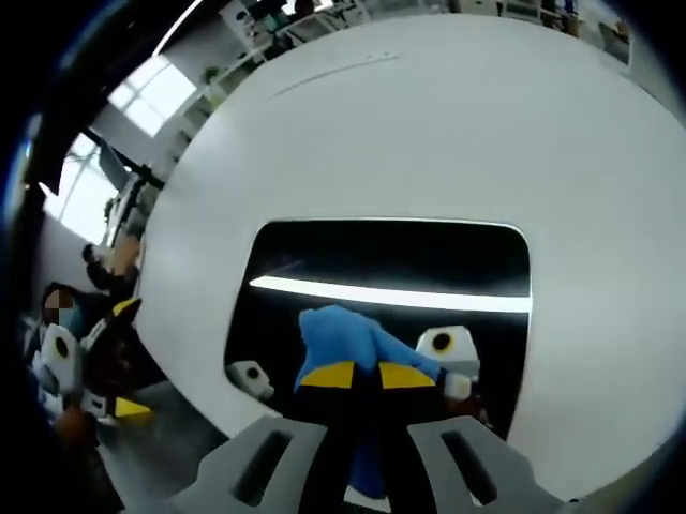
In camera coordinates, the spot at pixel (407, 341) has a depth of 0.13 meters.
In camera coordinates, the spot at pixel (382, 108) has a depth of 0.23 meters.
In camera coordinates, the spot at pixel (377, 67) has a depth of 0.28 meters.
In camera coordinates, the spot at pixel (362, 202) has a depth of 0.18 meters.
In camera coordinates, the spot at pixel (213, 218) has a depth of 0.27 meters.
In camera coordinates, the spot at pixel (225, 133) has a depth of 0.41 meters.
